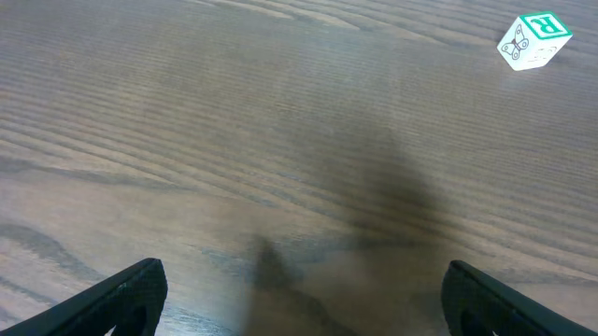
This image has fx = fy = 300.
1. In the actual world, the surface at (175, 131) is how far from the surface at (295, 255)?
12.2 cm.
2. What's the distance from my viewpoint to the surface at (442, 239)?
18.0 cm.
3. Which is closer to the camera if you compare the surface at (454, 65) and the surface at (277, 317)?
The surface at (277, 317).
